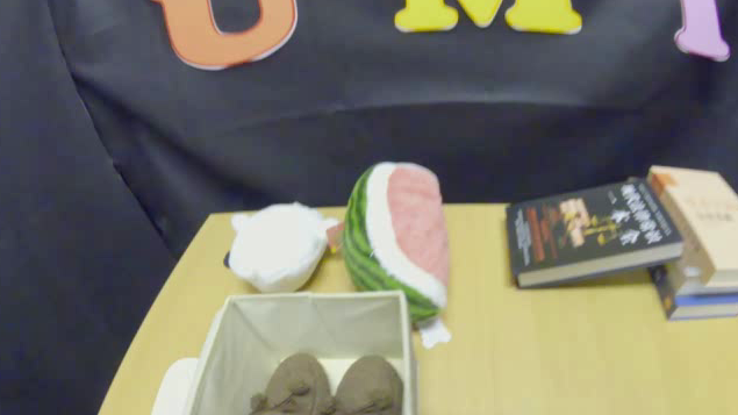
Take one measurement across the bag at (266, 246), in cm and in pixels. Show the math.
True span ≈ 14.7 cm
Edge pixels: (231, 243), (325, 252)
Span in pixels = √((325 − 231)² + (252 − 243)²) = 94 px
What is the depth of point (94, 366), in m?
0.736
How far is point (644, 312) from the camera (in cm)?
47.0
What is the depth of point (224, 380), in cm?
33.2
